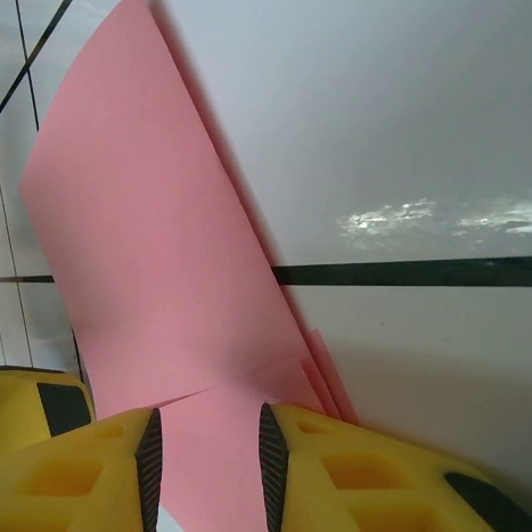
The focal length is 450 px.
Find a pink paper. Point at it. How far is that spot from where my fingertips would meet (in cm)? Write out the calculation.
Where the fingertips would meet: at (212, 429), depth ~ 9.3 cm
Pink paper: at (178, 310), depth ~ 12.6 cm
Forward = object depth - fingertip depth = 12.6 - 9.3 = 3.3 cm
Right of the fingertips ~ -0.9 cm
Down from the fingertips ~ -2.1 cm
Total distance = sqrt(forward**2 + right**2 + down**2) = sqrt(3.3**2 + (-0.9)**2 + (-2.1)**2) = 4.0 cm
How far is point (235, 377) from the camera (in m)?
0.108
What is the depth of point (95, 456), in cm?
7.1
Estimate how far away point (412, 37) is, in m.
0.064
